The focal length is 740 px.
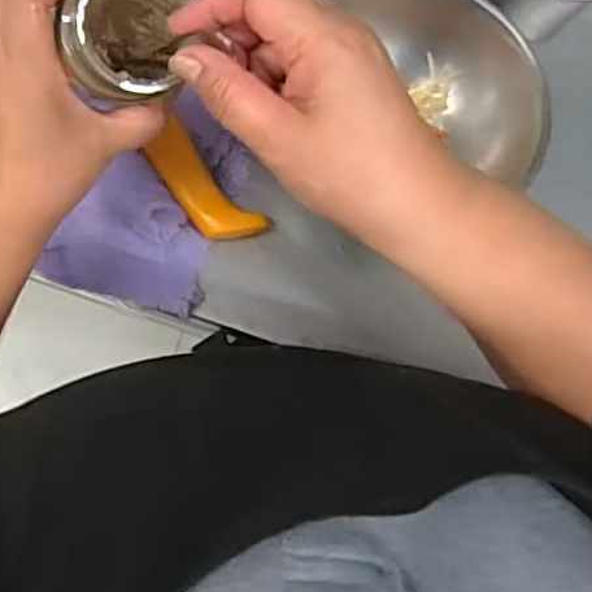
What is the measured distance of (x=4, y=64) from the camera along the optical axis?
0.309 m

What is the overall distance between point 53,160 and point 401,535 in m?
0.211

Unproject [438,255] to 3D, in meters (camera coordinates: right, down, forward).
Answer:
(0.054, -0.018, 0.299)

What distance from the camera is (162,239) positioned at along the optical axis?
0.468 m

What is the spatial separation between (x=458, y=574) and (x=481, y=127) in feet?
1.030

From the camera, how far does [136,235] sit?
1.551 feet

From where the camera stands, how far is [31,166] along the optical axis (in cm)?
32.4

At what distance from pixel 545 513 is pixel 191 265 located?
28.2 centimetres

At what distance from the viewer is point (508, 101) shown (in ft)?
1.559

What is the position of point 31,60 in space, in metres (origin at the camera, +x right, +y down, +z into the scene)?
(-0.117, -0.105, 0.305)

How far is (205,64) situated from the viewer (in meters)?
0.283

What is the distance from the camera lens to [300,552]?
9.25 inches

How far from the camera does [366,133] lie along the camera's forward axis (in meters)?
0.277

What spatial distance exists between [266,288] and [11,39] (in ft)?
0.817

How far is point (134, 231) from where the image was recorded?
47.4 cm

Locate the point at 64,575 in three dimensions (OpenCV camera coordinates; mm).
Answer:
(-69, 81, 225)
